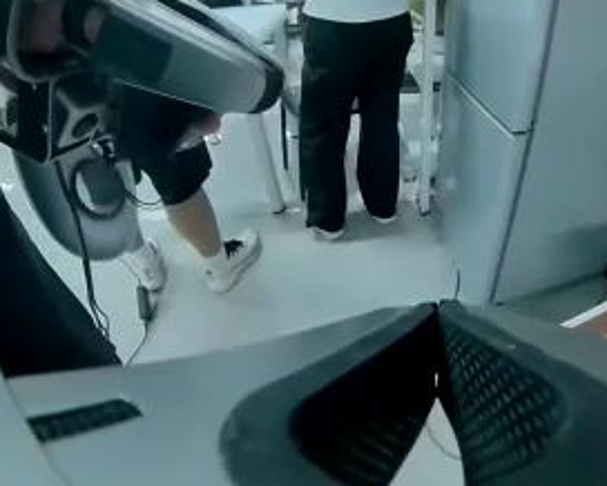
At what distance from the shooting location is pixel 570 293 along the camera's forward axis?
0.932 meters

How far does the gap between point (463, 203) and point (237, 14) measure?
1.233m

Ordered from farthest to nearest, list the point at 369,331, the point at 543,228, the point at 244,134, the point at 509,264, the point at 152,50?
the point at 244,134 > the point at 509,264 > the point at 543,228 > the point at 152,50 > the point at 369,331

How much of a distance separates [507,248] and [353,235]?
667 millimetres

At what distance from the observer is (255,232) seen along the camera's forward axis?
4.619 ft

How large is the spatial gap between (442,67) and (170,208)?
92.3cm

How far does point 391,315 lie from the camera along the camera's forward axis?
0.367 feet

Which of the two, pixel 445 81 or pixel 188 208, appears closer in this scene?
pixel 445 81

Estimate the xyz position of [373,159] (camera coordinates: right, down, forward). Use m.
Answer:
(0.246, -0.301, 1.210)

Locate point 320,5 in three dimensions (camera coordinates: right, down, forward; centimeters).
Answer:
(0.1, -62.9, 79.2)

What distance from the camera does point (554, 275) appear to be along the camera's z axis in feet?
2.954

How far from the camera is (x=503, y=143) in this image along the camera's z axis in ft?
1.975

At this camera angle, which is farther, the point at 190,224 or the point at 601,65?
the point at 190,224

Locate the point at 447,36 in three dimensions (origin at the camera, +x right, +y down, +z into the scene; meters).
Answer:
(0.386, -0.595, 0.796)

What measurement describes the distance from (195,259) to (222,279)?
23.1 cm

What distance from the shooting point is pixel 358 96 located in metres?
1.084

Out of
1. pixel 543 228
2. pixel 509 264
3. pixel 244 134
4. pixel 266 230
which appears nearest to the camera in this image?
pixel 543 228

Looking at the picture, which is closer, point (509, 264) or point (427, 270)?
point (509, 264)

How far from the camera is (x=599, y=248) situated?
82.1 centimetres

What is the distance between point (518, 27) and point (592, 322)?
0.530 meters

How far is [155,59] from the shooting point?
13.4 cm

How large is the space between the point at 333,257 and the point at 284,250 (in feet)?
0.649

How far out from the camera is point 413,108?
65.91 inches
